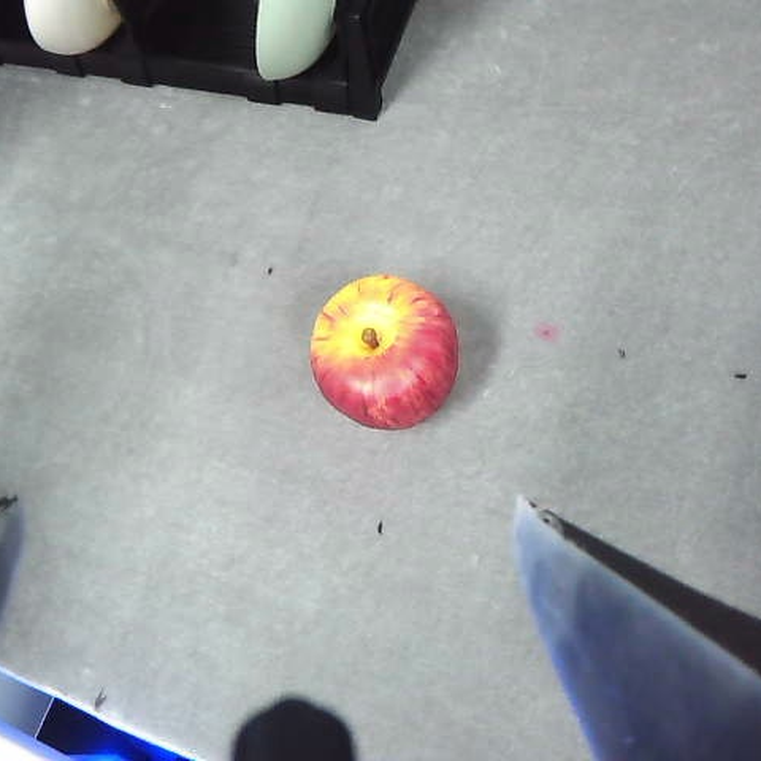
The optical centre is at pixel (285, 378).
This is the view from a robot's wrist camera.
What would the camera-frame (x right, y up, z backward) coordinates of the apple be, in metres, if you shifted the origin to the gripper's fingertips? [0.046, 0.045, -0.198]
